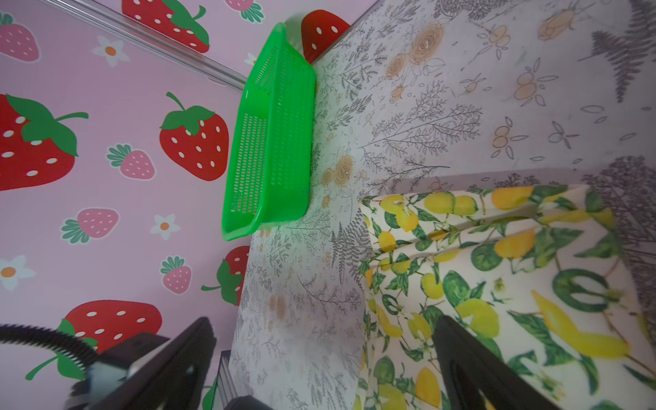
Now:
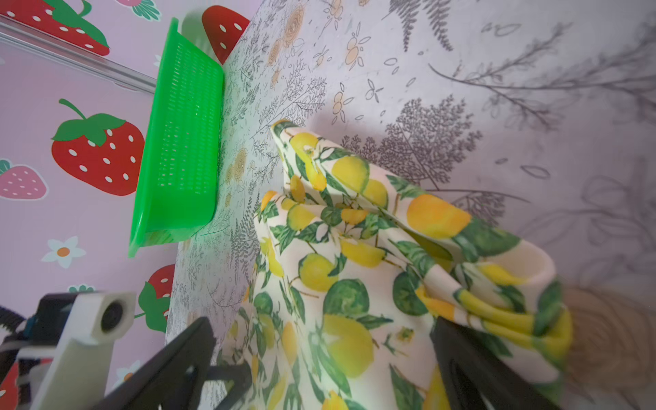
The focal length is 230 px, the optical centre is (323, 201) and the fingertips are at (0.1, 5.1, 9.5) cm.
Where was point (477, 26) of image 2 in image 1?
out of view
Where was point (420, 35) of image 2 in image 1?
[646, 88]
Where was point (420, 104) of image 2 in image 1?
[643, 163]
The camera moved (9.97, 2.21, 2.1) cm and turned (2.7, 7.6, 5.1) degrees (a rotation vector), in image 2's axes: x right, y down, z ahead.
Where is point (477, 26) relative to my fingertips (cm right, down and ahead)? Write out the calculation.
Same point in image 1: out of view, so can't triangulate
Estimated depth ≈ 10.9 cm
Right of the camera ≈ 7.3 cm
Down from the camera ≈ -7.8 cm
From the fingertips = (right, down, depth) - fingertips = (7.3, -7.8, 10.9) - (0.1, 5.1, 9.5) = (7.2, -12.9, 1.4) cm
Is that point where the fingertips would close? no
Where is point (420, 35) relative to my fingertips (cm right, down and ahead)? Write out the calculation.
Same point in image 1: (646, 88)
Lens distortion: small
Corrected for the turn = (646, 88) rotated by (-2.7, -7.6, -5.1) degrees = (555, 94)
Shift in x = 555 - 420 = 135 px
Pixels from centre = 555 - 323 = 232 px
Depth = (focal length × move right - pixels from centre × move ahead) / shift = (230 × 9.97 - 232 × 2.1) / 135 = (2293.1 - 487.2) / 135 = 1805.9 / 135 = 13.4 cm
Right of the camera ≈ 5.6 cm
Down from the camera ≈ -9.1 cm
From the fingertips = (right, down, depth) - fingertips = (5.6, -9.1, 13.4) - (0.1, 5.1, 9.5) = (5.5, -14.2, 3.9) cm
Is that point where the fingertips would close? no
